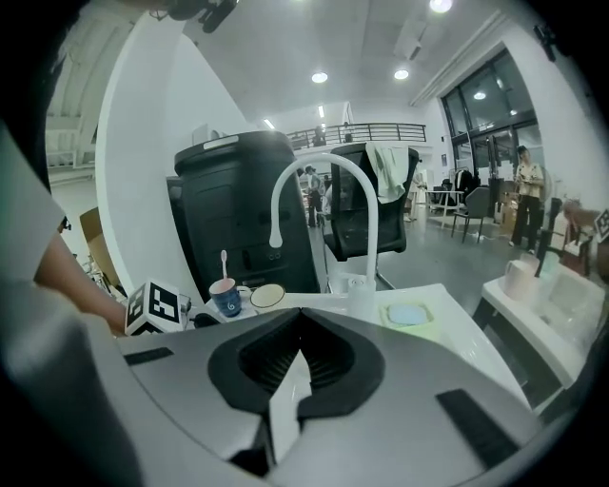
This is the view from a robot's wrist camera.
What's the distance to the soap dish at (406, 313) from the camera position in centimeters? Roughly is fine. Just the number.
26

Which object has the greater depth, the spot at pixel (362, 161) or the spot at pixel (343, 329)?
spot at pixel (362, 161)

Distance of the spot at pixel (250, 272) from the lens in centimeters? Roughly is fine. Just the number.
59

